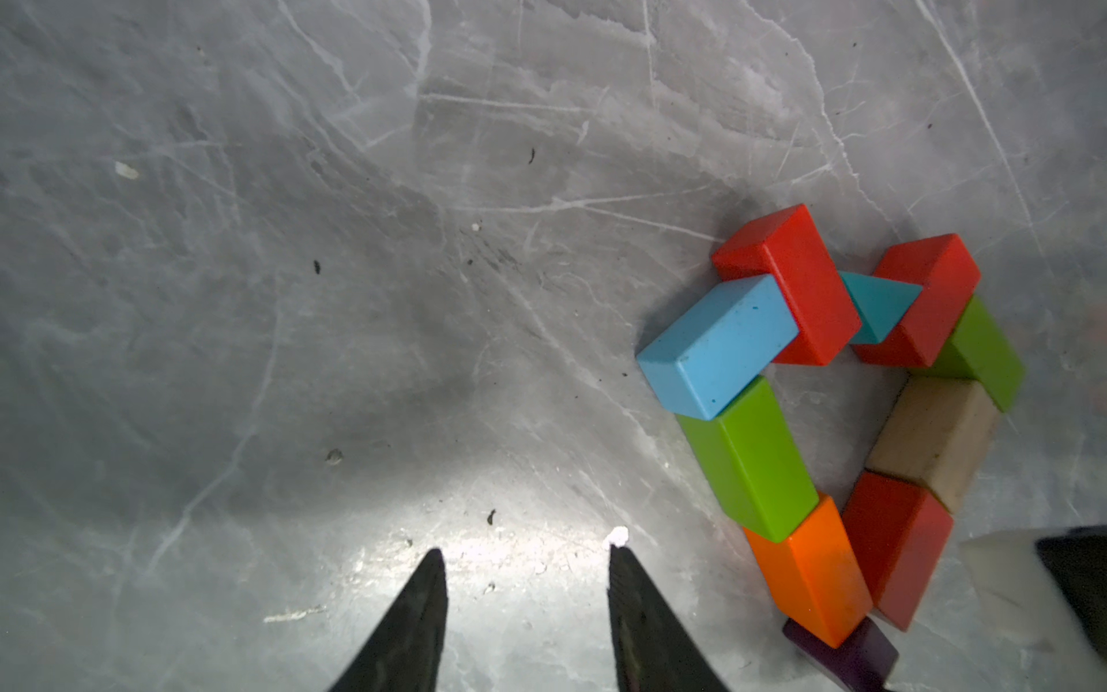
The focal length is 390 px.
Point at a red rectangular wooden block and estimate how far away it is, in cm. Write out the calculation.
Location: (897, 522)
Endpoints: (868, 587), (913, 485)
Size in pixels = √((913 - 868)² + (587 - 485)²) = 111 px
Physical size ≈ 5.3 cm
Depth = focal length · physical size / size in pixels = 390 · 5.3 / 111 = 18.6 cm
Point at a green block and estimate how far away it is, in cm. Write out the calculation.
Location: (744, 445)
Endpoints: (711, 486), (795, 446)
Size in pixels = √((795 - 711)² + (486 - 446)²) = 93 px
Physical size ≈ 3.8 cm
Depth = focal length · physical size / size in pixels = 390 · 3.8 / 93 = 15.9 cm
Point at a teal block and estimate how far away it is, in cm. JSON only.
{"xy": [882, 299], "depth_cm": 17.7}
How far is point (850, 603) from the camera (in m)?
0.176
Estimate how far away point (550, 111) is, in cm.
15.8
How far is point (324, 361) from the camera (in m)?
0.134
